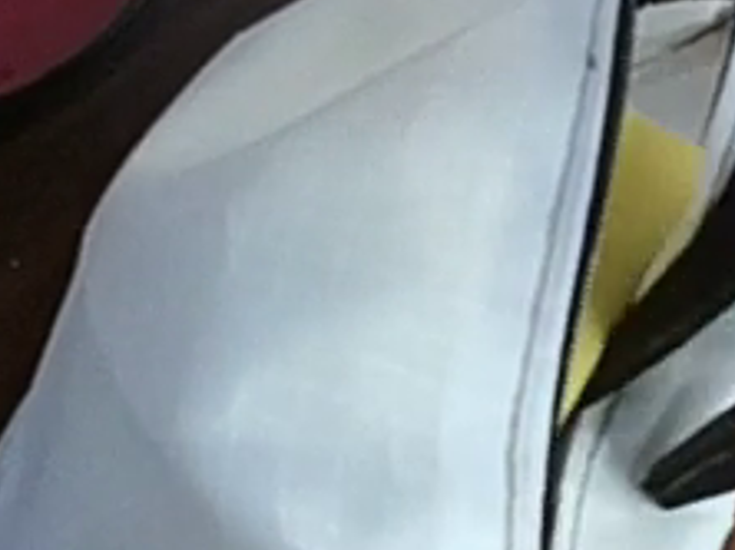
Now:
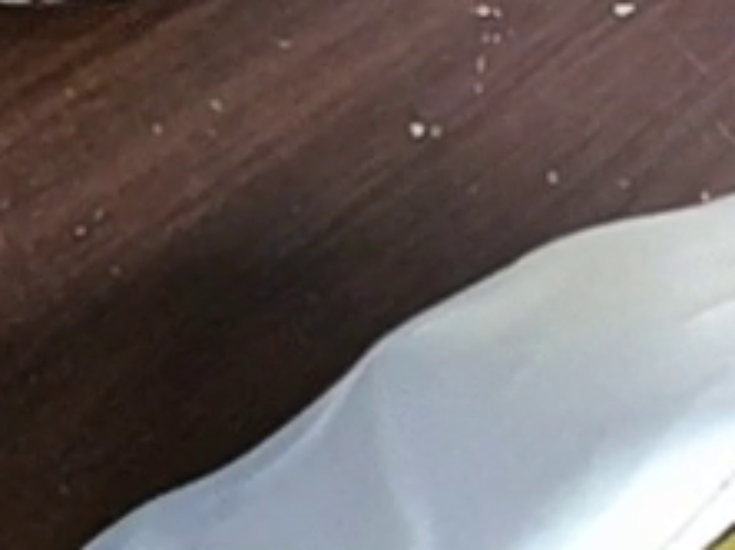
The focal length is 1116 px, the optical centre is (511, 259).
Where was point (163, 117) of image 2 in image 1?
[21, 248]
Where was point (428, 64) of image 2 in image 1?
hidden
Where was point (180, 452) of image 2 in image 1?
out of view
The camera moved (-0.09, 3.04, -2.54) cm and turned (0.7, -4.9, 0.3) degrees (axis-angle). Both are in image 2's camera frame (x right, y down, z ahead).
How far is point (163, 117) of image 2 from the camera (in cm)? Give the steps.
Match in image 1: (21, 248)
Lens distortion: too large to triangulate
Depth by eye ≈ 22.5 cm
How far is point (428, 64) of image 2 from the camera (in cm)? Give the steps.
Match in image 1: hidden, so can't triangulate
Depth by eye ≈ 28.1 cm
